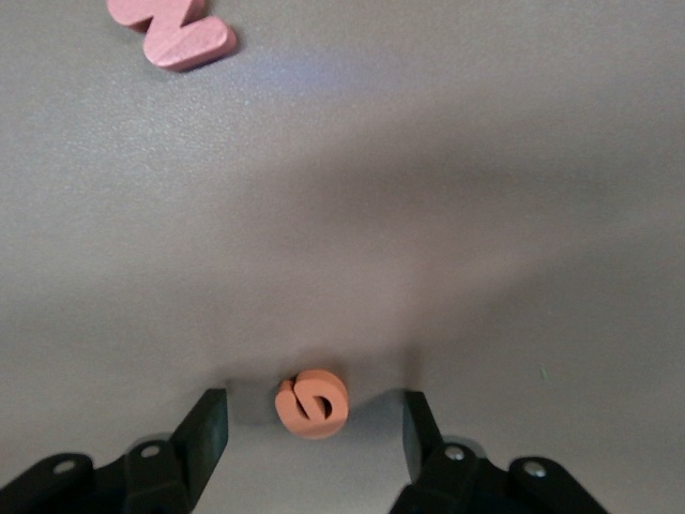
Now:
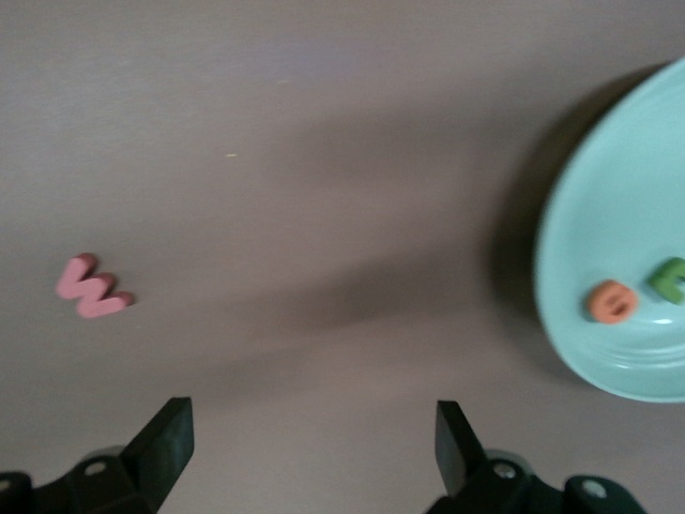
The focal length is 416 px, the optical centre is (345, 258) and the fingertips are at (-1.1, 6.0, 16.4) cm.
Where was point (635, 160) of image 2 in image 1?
out of view
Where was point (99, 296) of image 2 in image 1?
[183, 17]
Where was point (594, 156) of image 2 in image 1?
out of view
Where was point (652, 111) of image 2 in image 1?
out of view
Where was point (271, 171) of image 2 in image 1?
out of view
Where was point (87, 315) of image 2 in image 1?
[160, 58]
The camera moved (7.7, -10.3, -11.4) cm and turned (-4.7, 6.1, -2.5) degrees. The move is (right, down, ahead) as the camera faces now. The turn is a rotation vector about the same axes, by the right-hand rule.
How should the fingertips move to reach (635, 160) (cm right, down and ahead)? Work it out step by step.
In image 1: out of view, so can't triangulate
Estimated depth ≈ 21.5 cm
Right of the camera ≈ 15.2 cm
Down from the camera ≈ -5.2 cm
From the fingertips = (right, down, depth) − fingertips = (15.2, -5.2, 21.5) − (-1.1, 6.0, 16.4) = (16.3, -11.2, 5.1) cm
Between the fingers? no
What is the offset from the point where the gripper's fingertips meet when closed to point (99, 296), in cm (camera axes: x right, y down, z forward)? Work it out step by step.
In image 1: (183, 17)
Lens distortion: small
With the camera's turn undone = (183, 17) rotated by (4.7, -6.1, 2.5) degrees = (131, -54)
Shift in y = -54 − 296 = -350 px
Pixels from centre = -54 − 258 = -312 px
Depth = (focal length × move down − pixels from centre × move ahead) / shift = (416 × (-10.3) − (-312) × (-11.4)) / (-350) = (-4284.8 − 3556.8) / (-350) = -7841.6 / (-350) = 22.4 cm
Right of the camera ≈ -13.4 cm
Down from the camera ≈ 2.1 cm
From the fingertips = (right, down, depth) − fingertips = (-13.4, 2.1, 22.4) − (-1.1, 6.0, 16.4) = (-12.3, -3.9, 6.0) cm
Between the fingers? no
